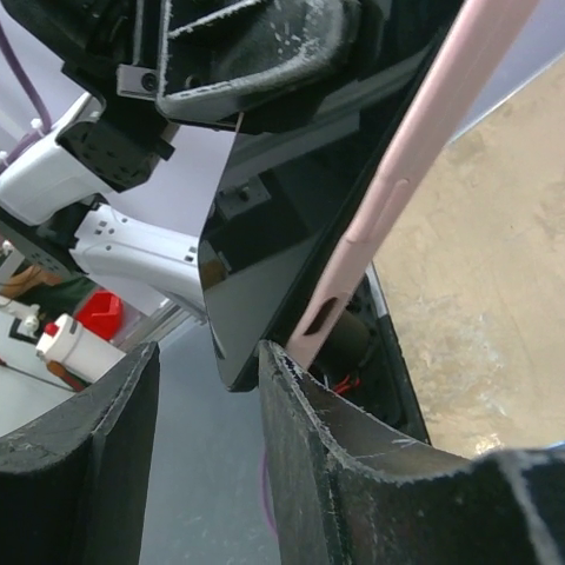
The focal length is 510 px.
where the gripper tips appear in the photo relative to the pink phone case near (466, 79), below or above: below
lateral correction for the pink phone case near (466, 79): right
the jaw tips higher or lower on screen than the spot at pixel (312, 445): higher
